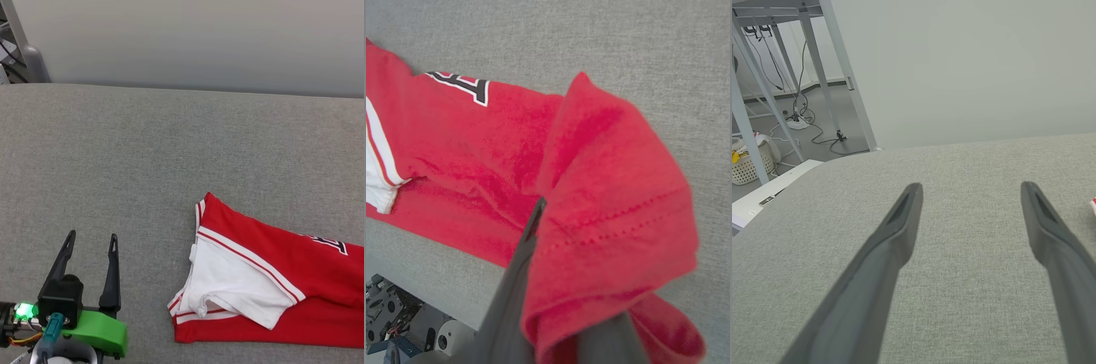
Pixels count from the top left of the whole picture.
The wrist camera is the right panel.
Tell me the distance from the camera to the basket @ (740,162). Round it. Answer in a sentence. The scene depth at the basket @ (740,162) is 121 cm.
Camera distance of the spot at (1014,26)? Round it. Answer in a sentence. From the lens, the spot at (1014,26) is about 43 cm away.
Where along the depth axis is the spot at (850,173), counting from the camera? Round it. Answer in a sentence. Along the camera's viewing axis, the spot at (850,173) is 42 cm out.
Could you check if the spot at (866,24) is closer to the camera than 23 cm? no
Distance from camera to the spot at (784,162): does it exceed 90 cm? yes
